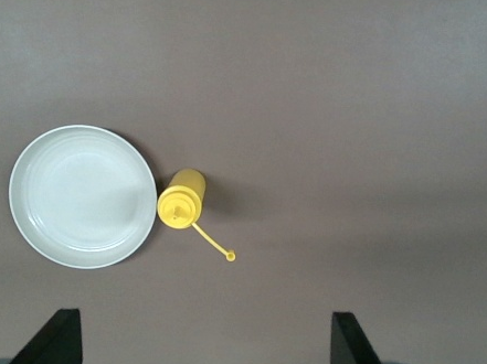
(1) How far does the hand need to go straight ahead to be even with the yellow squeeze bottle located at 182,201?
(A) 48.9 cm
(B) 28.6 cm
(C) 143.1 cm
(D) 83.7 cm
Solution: (B)
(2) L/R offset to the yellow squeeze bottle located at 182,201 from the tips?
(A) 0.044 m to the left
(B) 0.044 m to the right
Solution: (A)
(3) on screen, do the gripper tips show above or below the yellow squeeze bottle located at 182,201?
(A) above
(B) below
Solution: (B)
